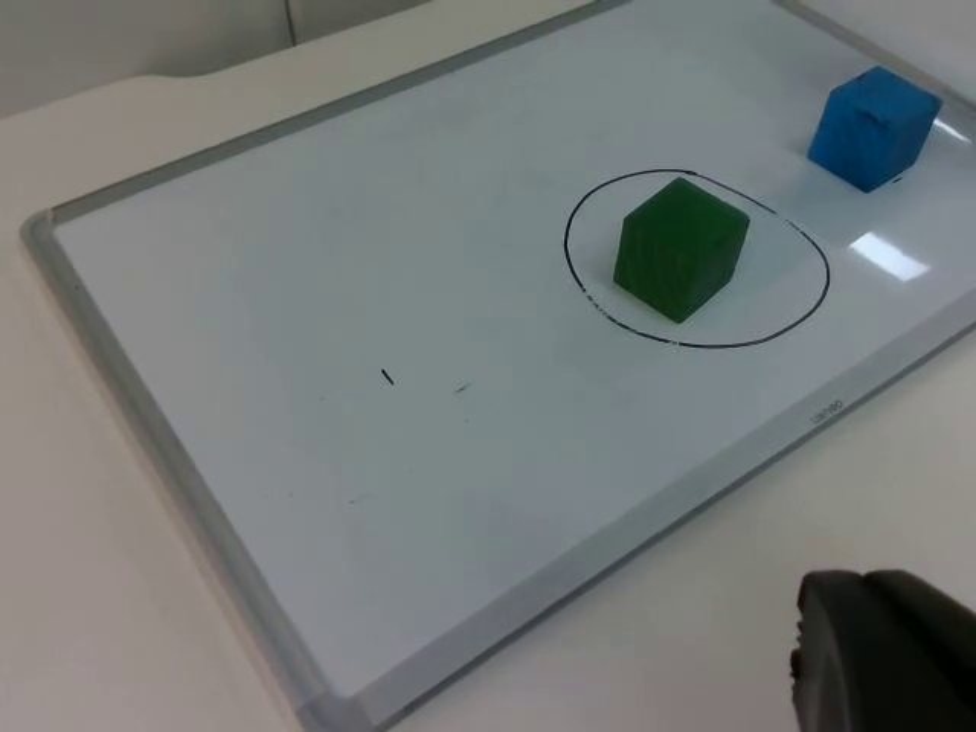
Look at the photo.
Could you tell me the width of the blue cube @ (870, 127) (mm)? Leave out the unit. 70
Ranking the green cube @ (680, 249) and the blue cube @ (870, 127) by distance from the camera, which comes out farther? blue cube
